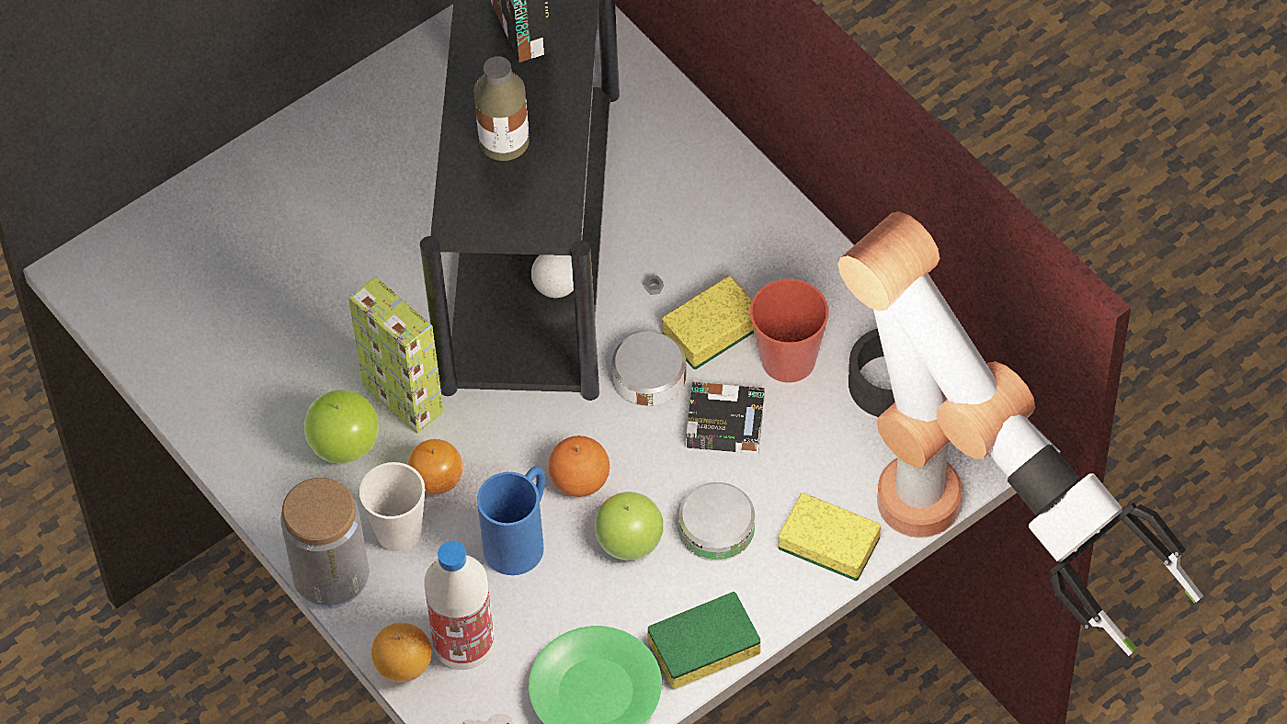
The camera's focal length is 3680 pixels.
The direct distance between the mug at x=512, y=521 and the sponge at x=829, y=537 works out to 0.36 m.
The bottle at x=501, y=111 sits 3.98 m from the camera.
From the lens, the sponge at x=829, y=537 is about 4.09 m away.
The camera sees point x=977, y=586 at a depth of 4.77 m.
The z-distance from the camera to the plate at x=595, y=678 is 4.04 m.
From where the picture was taken, the mug at x=512, y=521 is about 4.14 m away.
The distance from the camera to point x=724, y=710 minus the distance to point x=848, y=376 comes out to 0.71 m.
